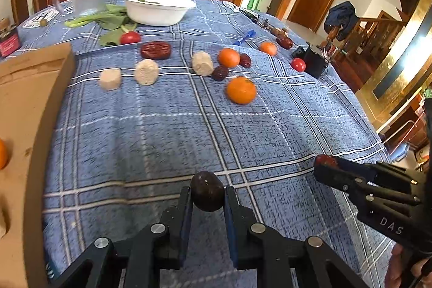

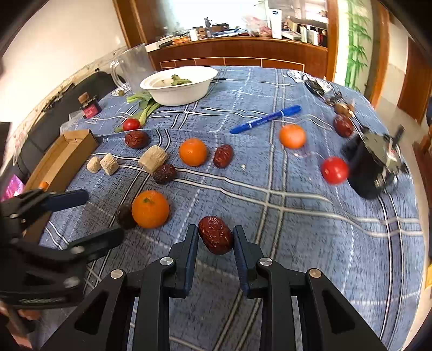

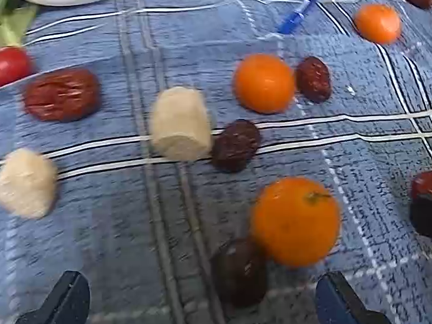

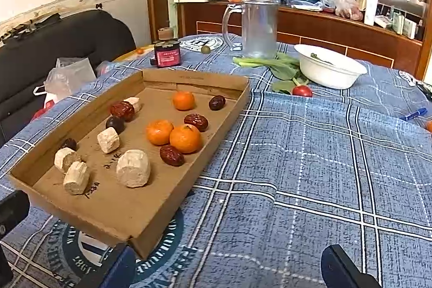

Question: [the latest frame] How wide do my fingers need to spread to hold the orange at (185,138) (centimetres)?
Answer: I'd estimate 4 centimeters.

